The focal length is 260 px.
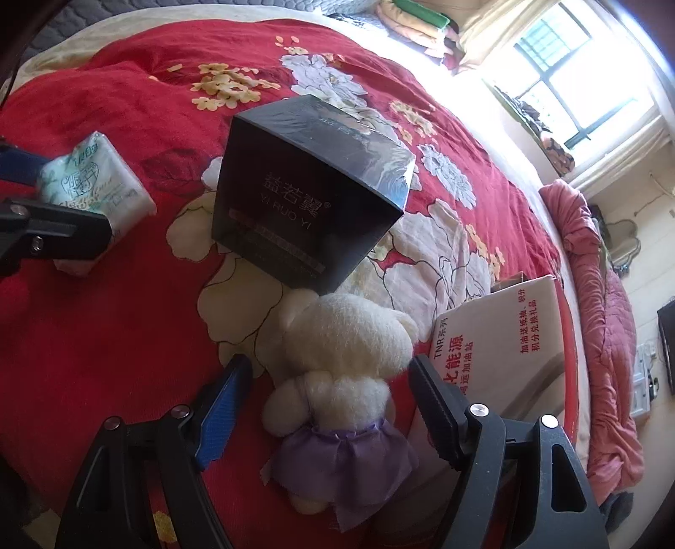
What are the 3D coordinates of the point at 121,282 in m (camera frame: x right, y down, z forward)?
(-0.096, -0.003, 0.090)

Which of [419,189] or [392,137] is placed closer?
[419,189]

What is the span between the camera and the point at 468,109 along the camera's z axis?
0.702m

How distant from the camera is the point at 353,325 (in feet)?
0.317

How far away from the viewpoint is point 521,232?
13.85 inches

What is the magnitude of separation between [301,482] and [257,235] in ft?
0.350

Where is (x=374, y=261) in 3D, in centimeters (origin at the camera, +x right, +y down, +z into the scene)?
(2.6, -1.7, 16.2)

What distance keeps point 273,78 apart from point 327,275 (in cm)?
23.4

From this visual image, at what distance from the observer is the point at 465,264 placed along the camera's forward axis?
0.665 ft

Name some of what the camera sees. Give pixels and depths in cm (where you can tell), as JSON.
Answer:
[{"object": "black box", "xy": [308, 190], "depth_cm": 9.0}, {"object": "tissue pack", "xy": [95, 182]}, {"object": "carton", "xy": [498, 351], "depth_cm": 10.5}, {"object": "plush bear", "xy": [342, 359], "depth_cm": 9.2}]

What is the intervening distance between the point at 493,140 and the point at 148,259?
985 millimetres

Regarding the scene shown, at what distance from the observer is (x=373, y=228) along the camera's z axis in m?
0.093

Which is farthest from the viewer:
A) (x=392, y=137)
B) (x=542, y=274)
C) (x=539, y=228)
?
(x=539, y=228)

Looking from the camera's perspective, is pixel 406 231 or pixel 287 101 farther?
pixel 406 231

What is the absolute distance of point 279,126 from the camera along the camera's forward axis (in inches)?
3.24

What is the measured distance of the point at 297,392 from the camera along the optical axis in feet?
0.303

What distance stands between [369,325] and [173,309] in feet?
0.282

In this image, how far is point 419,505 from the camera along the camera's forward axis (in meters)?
0.082
